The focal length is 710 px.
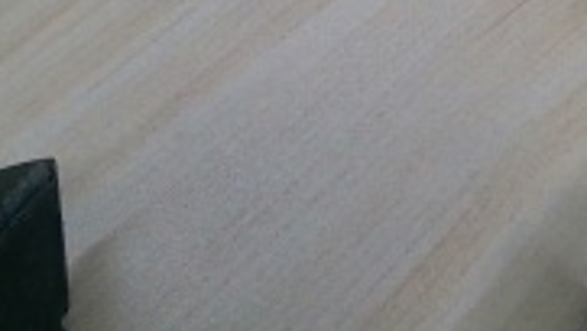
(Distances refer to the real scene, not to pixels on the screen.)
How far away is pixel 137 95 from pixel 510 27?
69 mm

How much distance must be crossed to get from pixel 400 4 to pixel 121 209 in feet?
0.207

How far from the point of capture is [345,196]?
0.114 meters

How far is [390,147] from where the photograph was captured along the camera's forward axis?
11.8 centimetres

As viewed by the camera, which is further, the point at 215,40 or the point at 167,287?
the point at 215,40

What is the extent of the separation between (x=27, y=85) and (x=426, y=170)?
2.77 inches

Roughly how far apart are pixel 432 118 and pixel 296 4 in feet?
0.110

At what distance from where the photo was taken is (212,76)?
0.406 feet

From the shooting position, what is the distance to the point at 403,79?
124 millimetres

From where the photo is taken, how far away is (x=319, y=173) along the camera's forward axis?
0.115 meters

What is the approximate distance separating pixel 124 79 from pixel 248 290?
44 mm

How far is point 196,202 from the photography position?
0.370 feet

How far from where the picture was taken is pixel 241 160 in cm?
11.6

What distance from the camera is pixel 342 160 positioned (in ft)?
0.383

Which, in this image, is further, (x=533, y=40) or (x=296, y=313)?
(x=533, y=40)

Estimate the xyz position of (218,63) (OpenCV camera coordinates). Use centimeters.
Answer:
(-1.3, -1.8, 12.5)

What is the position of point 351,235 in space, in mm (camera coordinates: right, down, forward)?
(9, 11, 111)

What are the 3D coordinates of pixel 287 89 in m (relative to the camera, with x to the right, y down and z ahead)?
(-0.001, -0.013, 0.123)

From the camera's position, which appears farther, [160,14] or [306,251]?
[160,14]

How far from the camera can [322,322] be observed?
10.5 centimetres
